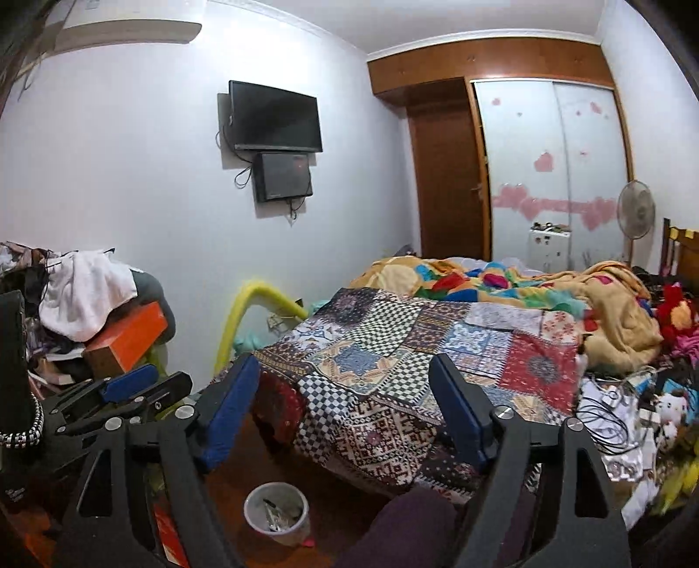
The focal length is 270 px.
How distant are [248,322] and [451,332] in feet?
3.67

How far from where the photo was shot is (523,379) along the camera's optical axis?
534mm

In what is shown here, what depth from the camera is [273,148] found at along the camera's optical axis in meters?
1.37

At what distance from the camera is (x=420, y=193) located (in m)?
3.03

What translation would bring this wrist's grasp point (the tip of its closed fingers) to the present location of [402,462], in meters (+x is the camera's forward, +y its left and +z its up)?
(0.353, -0.130, -0.336)

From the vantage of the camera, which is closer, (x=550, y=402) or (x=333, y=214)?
(x=550, y=402)

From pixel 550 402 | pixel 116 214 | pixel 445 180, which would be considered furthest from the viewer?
pixel 445 180

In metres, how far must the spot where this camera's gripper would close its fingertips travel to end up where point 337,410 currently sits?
0.52

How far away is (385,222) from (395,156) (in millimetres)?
844

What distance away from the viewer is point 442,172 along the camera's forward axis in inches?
109.02

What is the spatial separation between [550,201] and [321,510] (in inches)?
103.22

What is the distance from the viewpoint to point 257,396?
2.383 feet

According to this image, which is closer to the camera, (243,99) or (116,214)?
(116,214)

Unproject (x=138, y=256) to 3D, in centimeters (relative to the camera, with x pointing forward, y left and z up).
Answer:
(94.2, 90.0, 14.3)

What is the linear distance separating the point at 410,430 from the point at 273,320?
4.144 ft

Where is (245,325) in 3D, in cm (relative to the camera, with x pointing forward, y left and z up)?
(146.7, 54.9, -20.7)

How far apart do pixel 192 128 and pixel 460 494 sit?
1701 millimetres

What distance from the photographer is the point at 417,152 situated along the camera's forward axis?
2859 millimetres

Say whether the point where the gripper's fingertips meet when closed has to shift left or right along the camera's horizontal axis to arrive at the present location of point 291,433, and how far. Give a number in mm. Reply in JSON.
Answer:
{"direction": "left", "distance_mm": 129}

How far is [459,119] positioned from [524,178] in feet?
3.71

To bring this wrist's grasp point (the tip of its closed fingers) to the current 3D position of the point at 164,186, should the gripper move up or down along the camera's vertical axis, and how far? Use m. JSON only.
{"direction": "up", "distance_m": 0.513}

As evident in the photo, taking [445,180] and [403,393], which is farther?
[445,180]

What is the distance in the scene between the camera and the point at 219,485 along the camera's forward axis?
0.77 metres

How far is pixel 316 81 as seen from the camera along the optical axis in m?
1.65

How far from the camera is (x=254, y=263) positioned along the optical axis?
1.49m

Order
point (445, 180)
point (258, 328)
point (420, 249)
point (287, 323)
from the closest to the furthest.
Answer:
point (258, 328)
point (287, 323)
point (445, 180)
point (420, 249)

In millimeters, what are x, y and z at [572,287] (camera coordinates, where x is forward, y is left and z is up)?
(720, -850, 5)
